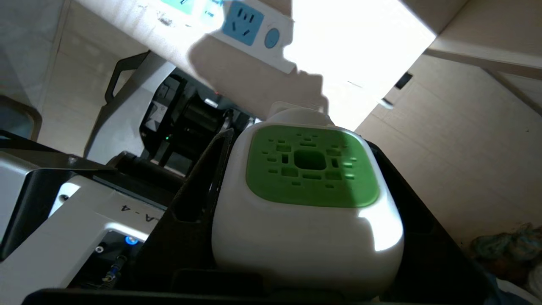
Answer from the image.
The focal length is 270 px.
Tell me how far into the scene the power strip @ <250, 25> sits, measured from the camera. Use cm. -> 27.6 cm.
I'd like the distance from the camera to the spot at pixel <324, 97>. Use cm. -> 34.1 cm.
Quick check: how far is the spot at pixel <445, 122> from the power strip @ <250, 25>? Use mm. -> 1191 mm.
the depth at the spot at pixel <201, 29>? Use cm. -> 27.6 cm.
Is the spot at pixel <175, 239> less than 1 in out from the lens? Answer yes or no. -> No.
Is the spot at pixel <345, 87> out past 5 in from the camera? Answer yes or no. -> Yes.
